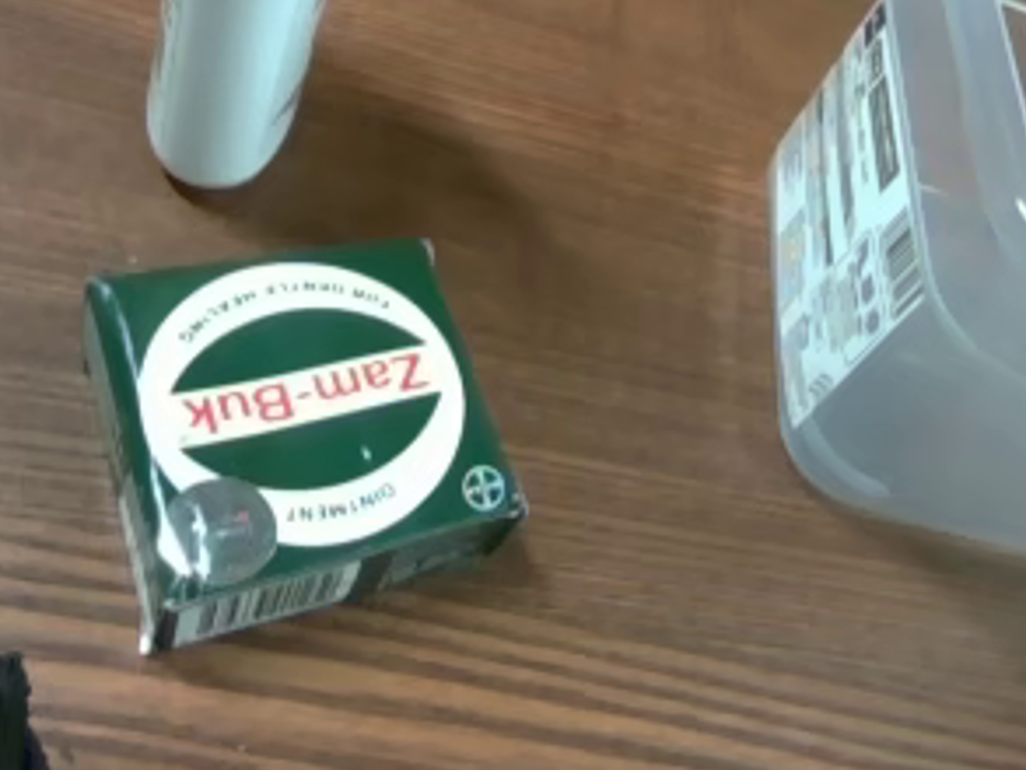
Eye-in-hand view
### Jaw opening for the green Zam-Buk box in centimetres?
6.2

